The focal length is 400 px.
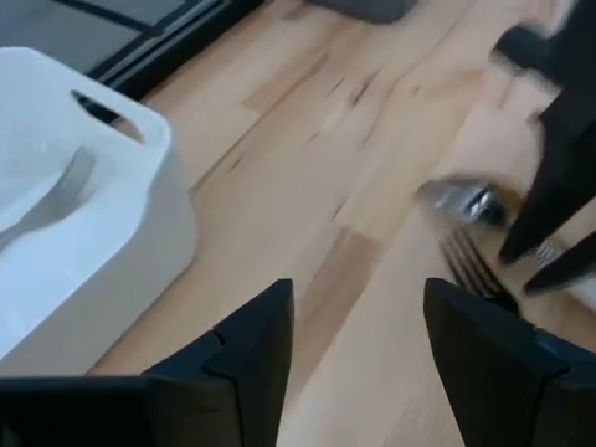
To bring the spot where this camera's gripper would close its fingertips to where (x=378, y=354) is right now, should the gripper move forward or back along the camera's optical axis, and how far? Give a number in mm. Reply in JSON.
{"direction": "forward", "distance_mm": 89}

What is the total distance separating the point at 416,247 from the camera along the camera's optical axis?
0.752ft

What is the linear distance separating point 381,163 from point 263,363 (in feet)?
0.705

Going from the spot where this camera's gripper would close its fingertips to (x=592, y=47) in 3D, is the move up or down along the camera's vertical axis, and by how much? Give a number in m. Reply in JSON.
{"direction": "up", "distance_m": 0.078}

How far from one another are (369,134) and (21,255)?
9.02 inches

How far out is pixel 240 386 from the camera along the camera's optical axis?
6.1 cm

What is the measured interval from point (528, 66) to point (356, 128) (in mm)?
122

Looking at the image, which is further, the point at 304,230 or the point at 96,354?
the point at 304,230

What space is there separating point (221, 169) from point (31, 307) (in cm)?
13.3

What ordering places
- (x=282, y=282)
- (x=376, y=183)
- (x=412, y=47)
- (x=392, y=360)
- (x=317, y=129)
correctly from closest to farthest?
(x=282, y=282)
(x=392, y=360)
(x=376, y=183)
(x=317, y=129)
(x=412, y=47)

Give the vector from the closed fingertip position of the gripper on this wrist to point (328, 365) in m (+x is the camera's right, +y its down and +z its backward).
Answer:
(-0.002, 0.050, -0.088)

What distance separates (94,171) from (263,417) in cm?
22.8

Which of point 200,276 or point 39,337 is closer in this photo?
point 39,337

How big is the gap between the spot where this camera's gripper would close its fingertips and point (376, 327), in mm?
105

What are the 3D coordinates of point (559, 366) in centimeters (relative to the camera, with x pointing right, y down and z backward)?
(4.0, 2.2, -5.8)

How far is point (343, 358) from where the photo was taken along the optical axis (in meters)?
0.198

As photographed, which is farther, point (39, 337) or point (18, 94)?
point (18, 94)

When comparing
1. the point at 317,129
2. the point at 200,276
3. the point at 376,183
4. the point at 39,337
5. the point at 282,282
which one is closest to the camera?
the point at 282,282

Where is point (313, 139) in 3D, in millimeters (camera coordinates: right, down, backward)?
(11, -59, -284)

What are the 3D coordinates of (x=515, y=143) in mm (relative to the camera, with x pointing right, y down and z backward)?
(151, -56, -269)

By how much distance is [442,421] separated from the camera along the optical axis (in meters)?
0.178

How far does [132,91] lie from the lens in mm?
312

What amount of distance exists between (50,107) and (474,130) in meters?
0.270

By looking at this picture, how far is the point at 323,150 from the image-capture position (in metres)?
0.277

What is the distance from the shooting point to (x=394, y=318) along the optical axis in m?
0.207

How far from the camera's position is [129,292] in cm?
19.7

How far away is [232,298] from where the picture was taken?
0.221m
